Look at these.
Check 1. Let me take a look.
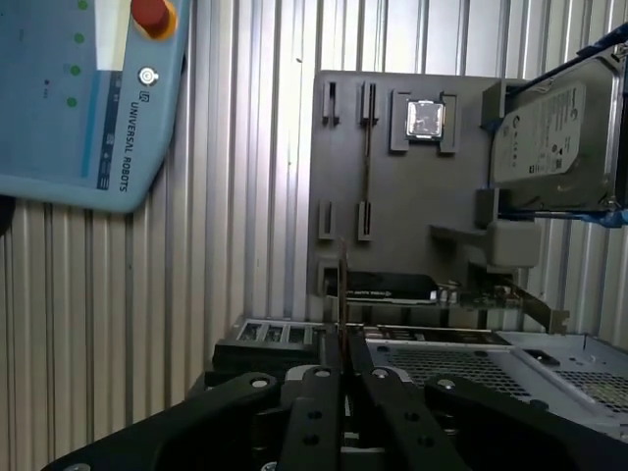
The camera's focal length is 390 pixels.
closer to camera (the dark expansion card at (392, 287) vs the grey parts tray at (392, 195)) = dark expansion card
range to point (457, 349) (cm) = 33
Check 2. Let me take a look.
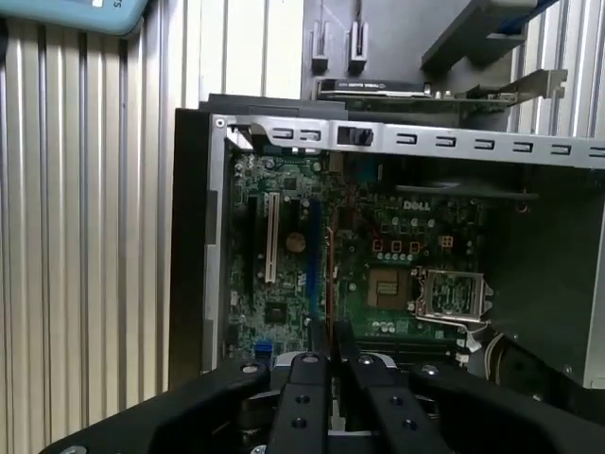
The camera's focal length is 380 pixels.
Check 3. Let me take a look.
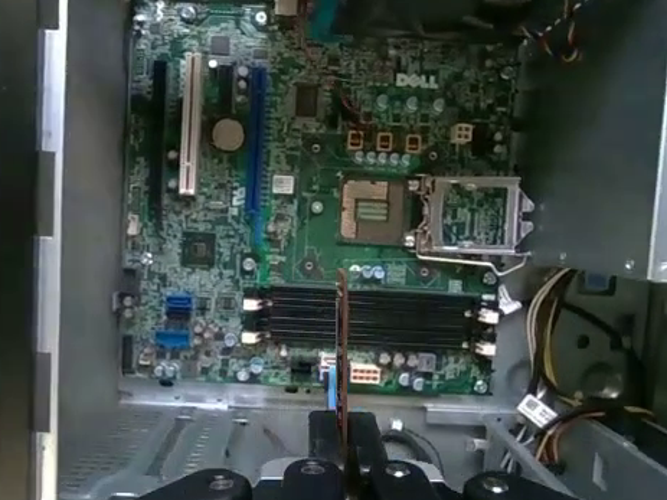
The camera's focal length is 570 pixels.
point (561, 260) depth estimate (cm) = 31
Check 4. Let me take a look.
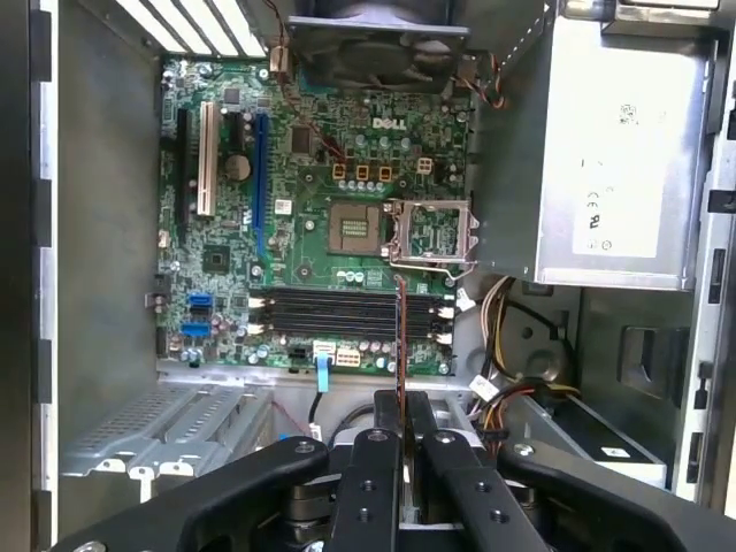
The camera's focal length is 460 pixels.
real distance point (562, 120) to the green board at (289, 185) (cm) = 21
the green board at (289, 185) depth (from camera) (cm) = 36
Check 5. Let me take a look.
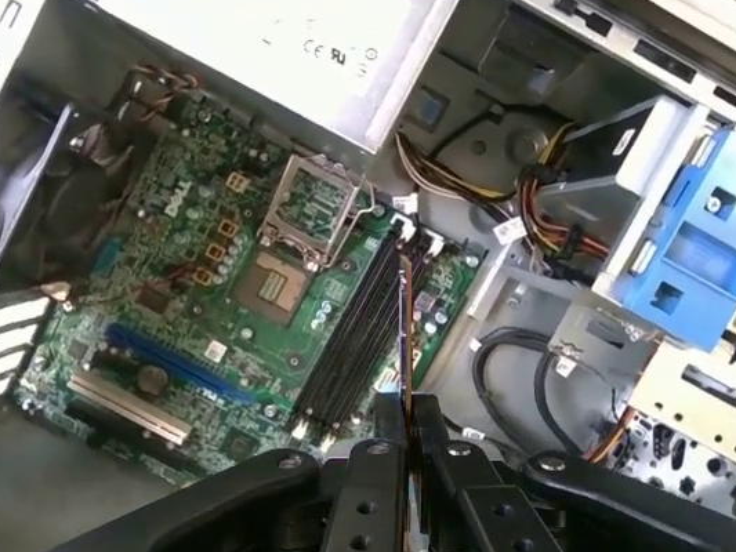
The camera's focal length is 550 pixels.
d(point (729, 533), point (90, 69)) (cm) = 29
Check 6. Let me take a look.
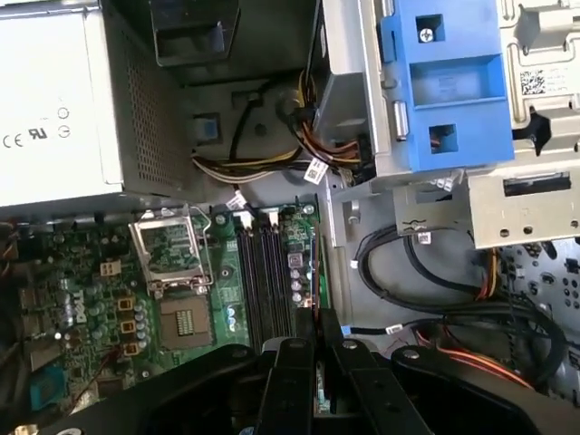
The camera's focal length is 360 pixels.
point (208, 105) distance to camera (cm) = 30
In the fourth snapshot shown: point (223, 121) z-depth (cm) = 35
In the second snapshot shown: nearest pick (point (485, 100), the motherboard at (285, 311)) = point (485, 100)
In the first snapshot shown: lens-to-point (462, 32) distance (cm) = 37
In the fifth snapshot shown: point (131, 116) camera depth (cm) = 31
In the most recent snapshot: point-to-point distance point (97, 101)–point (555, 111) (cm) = 19
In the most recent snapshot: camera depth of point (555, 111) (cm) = 15
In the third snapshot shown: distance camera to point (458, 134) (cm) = 36
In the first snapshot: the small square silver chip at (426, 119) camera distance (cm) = 36
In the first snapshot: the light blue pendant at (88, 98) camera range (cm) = 34
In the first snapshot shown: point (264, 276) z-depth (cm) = 39
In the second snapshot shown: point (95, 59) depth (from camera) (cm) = 37
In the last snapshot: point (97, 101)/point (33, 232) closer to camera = point (97, 101)
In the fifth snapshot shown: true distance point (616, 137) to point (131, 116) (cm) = 26
